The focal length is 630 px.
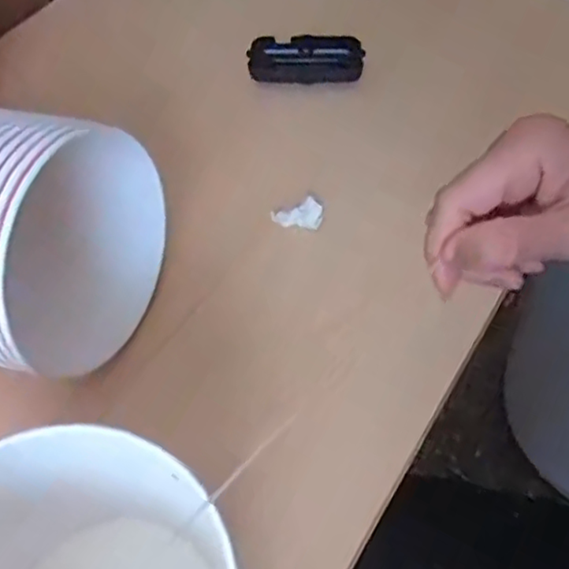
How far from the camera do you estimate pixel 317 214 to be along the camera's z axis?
521mm

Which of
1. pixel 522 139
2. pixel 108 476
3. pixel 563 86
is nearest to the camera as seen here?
pixel 522 139

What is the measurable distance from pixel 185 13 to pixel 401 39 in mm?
258

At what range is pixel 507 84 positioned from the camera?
27.10 inches

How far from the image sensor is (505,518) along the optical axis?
0.50m

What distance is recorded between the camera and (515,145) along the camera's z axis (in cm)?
27.8

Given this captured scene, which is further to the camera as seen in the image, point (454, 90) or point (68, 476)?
point (454, 90)

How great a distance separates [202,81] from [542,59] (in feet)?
1.27

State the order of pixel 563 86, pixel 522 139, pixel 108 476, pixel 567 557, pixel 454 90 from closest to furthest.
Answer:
pixel 522 139 → pixel 108 476 → pixel 567 557 → pixel 563 86 → pixel 454 90

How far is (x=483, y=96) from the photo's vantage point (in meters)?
0.72

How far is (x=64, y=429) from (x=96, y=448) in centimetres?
1.7

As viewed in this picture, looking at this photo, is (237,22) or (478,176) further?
(237,22)

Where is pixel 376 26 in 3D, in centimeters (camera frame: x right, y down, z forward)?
(10.5, -29.5, 70.9)

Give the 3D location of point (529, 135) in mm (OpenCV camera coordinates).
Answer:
(110, -67, 277)

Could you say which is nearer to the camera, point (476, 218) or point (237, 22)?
point (476, 218)

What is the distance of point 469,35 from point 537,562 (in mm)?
517

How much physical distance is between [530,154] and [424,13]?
472 mm

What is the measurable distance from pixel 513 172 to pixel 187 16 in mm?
583

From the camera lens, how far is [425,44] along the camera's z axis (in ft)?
2.29

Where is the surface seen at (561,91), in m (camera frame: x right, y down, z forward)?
(0.297, -0.208, 0.661)

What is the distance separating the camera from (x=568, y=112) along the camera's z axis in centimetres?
68.4

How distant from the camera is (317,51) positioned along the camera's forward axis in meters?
0.62

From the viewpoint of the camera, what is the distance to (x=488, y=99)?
0.72 m
